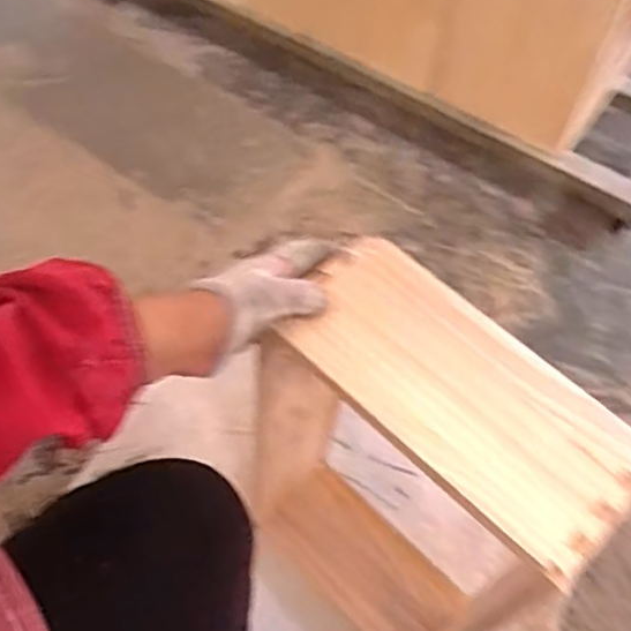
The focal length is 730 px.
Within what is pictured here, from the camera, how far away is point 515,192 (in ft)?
4.004

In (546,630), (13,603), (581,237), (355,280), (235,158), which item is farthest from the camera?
(235,158)

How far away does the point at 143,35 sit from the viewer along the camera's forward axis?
150.2 centimetres

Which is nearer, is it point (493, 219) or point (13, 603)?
point (13, 603)

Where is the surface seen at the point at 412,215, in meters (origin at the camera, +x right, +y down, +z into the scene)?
(0.161, -0.167, 1.219)

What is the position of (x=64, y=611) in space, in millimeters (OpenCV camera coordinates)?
(-168, 199, 492)

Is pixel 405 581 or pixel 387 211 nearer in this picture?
pixel 405 581

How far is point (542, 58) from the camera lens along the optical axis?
104.2cm

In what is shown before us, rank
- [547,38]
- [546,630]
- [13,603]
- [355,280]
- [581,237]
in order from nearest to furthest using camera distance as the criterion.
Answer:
1. [13,603]
2. [355,280]
3. [546,630]
4. [547,38]
5. [581,237]

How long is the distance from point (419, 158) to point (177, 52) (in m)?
0.542

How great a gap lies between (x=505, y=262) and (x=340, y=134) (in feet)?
1.273

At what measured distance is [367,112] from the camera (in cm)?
132.2

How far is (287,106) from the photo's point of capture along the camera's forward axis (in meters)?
1.336

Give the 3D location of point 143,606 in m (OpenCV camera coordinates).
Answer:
(-0.117, 0.199, 0.500)

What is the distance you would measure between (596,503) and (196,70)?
47.92 inches

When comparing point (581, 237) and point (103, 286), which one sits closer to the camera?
point (103, 286)

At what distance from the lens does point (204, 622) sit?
50.6 cm

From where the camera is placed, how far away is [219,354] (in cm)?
48.6

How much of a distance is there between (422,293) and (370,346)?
0.216 ft

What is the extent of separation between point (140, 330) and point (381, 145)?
3.116ft

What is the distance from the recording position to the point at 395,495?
930mm

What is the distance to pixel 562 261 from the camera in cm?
115.9

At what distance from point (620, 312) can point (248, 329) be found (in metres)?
0.816
